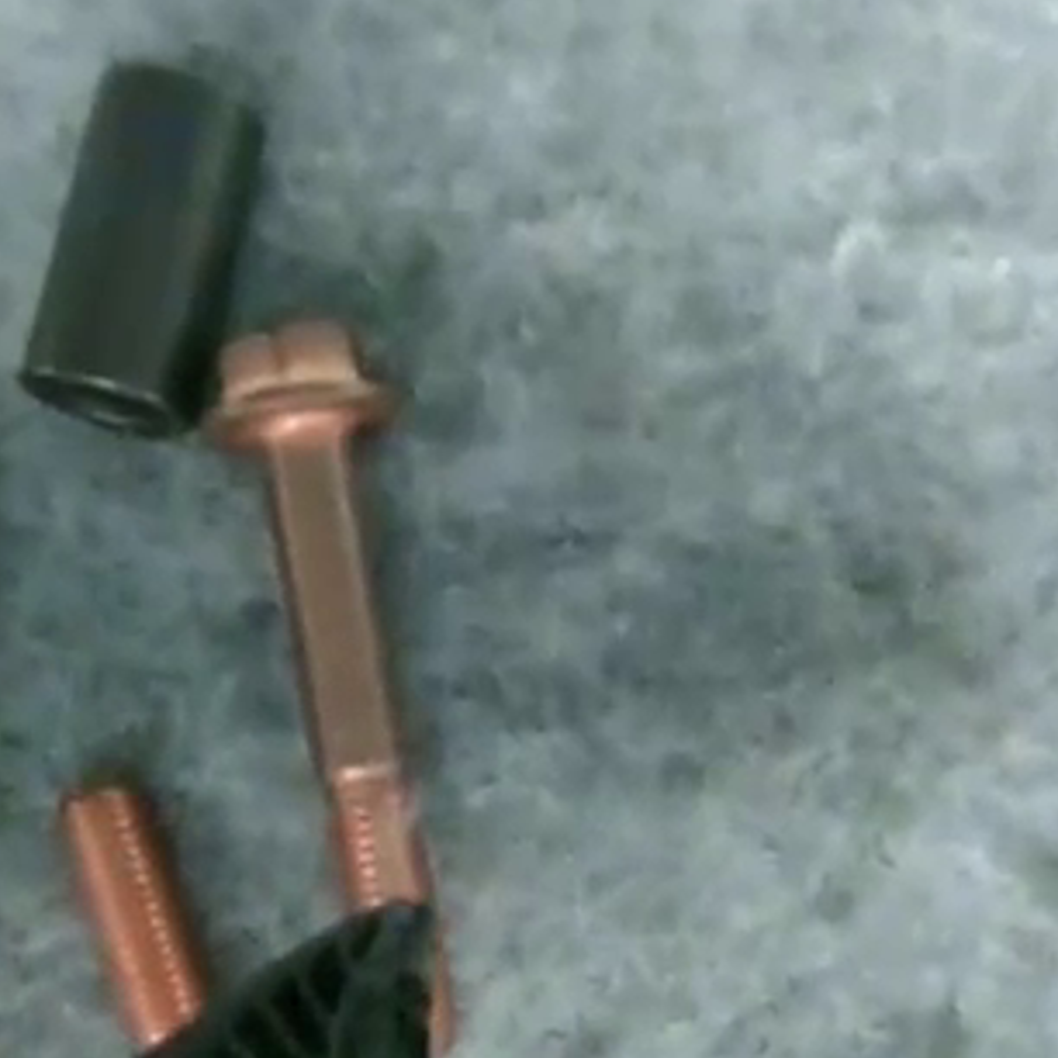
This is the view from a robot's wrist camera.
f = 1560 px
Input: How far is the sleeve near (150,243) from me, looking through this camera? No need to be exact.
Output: 16 cm or so.
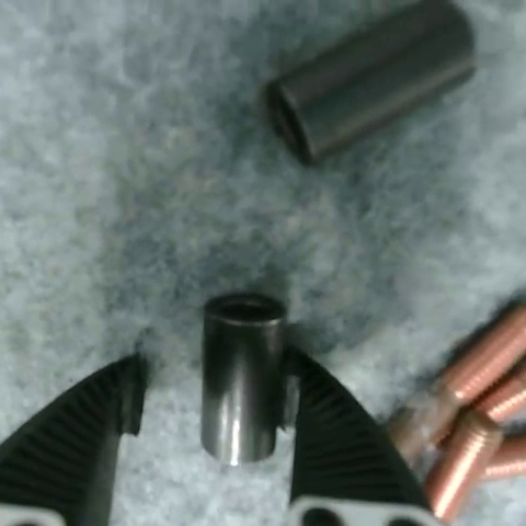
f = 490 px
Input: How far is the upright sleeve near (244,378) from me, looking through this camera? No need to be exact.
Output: 11 cm or so.
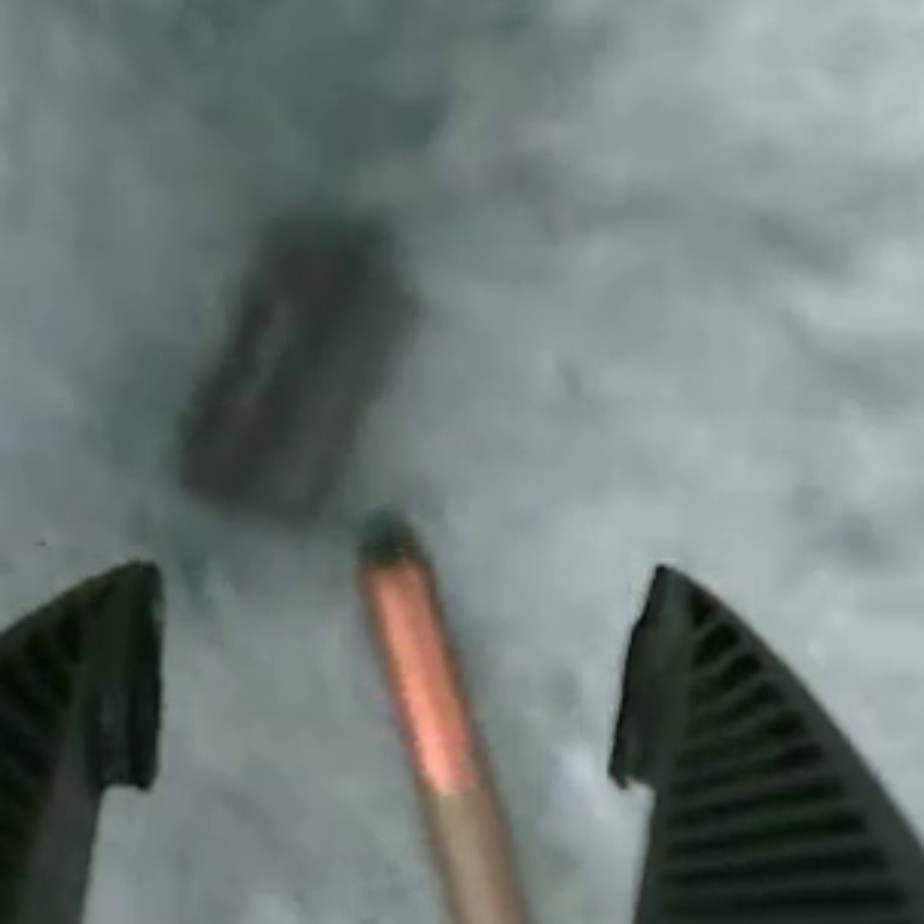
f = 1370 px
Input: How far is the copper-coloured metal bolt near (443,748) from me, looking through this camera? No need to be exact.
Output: 17 cm or so.
